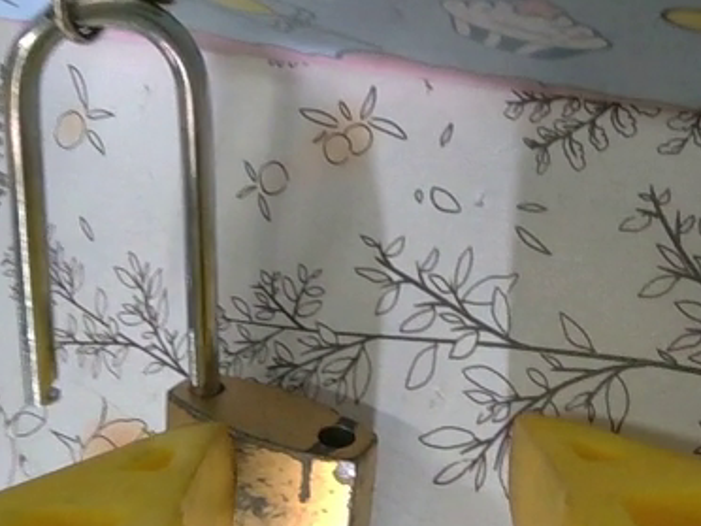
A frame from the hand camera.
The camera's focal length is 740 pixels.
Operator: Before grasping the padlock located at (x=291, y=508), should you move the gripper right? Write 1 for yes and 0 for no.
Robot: 0
